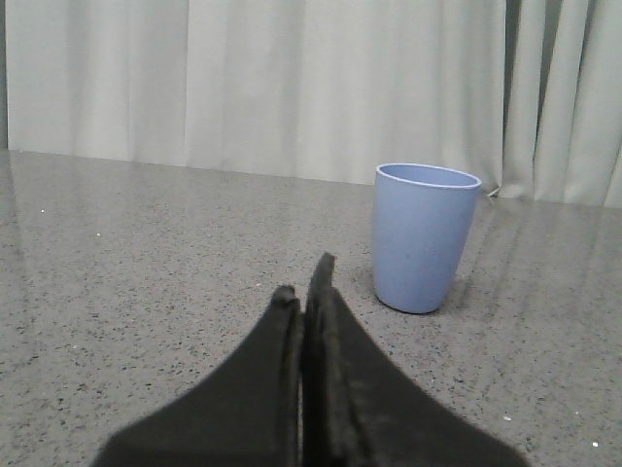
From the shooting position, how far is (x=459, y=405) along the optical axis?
27.1 centimetres

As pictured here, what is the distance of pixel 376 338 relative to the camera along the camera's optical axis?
331 millimetres

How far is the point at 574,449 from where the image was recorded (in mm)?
245

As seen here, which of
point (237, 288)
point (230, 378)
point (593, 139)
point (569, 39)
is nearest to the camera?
point (230, 378)

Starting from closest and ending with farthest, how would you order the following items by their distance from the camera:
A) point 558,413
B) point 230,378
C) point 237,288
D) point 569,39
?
1. point 230,378
2. point 558,413
3. point 237,288
4. point 569,39

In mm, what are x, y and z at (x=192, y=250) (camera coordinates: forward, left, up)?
(454, 113, -37)

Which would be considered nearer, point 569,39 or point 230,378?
point 230,378

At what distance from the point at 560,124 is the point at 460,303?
0.50 metres

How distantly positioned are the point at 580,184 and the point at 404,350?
62.5 centimetres

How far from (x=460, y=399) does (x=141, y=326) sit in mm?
205

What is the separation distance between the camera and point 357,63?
28.91 inches

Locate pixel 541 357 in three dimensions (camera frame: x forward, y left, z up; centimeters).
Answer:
(32.8, -15.7, -9.9)

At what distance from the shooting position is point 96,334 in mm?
305

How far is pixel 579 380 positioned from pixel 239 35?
625 millimetres

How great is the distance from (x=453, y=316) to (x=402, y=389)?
319mm

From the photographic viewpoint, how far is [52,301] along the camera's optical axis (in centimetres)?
33.9

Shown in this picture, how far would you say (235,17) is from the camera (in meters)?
0.71

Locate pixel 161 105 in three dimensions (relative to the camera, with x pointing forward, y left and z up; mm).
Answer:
(758, 238, 168)

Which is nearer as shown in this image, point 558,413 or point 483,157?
point 558,413

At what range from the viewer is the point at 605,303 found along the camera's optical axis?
42.6 centimetres

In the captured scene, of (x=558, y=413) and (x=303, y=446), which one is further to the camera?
(x=558, y=413)

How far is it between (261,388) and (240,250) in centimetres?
39.6

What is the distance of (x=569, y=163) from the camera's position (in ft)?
2.58
